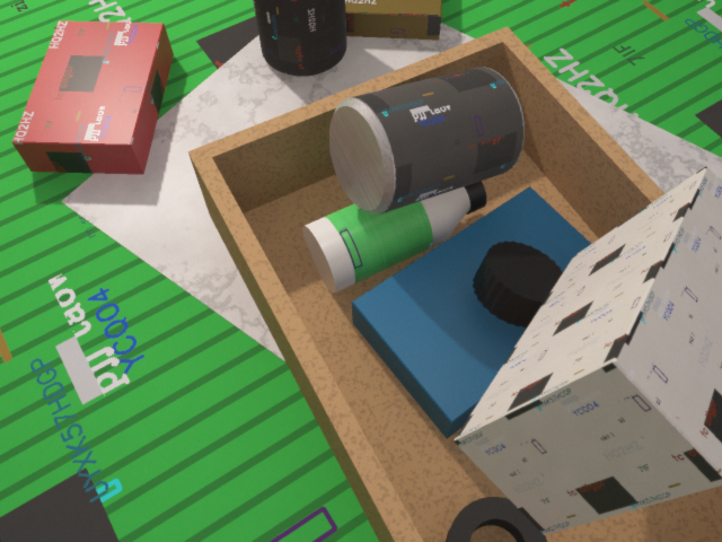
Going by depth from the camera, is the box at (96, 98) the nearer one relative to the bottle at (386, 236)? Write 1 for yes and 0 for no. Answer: 0
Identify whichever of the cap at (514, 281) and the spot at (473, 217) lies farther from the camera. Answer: spot at (473, 217)
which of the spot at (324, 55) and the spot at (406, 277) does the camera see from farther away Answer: spot at (324, 55)
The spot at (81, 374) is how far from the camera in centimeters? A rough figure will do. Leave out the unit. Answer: 47
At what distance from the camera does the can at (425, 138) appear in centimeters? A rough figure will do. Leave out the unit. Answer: 41
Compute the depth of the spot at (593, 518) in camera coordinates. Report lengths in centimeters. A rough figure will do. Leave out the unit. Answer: 30
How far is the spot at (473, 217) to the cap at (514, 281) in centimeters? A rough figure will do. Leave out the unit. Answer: 12
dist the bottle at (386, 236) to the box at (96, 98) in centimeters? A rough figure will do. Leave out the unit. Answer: 27
